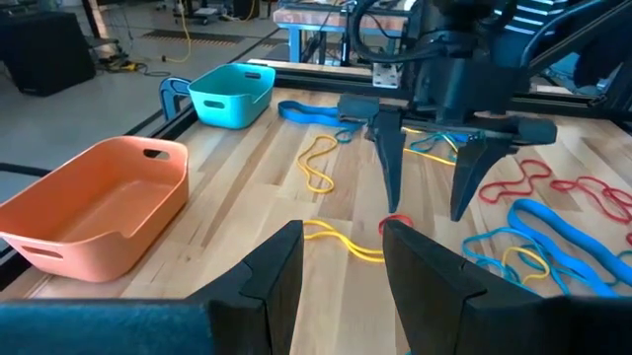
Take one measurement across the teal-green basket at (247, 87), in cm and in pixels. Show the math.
Real span ≈ 13.2 cm
Edge pixels: (190, 91), (270, 99)
Apparent span = √((270 − 190)² + (99 − 91)²) = 80 px
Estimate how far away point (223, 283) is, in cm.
6.3
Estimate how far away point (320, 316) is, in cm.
25.3
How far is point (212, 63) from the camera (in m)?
3.545
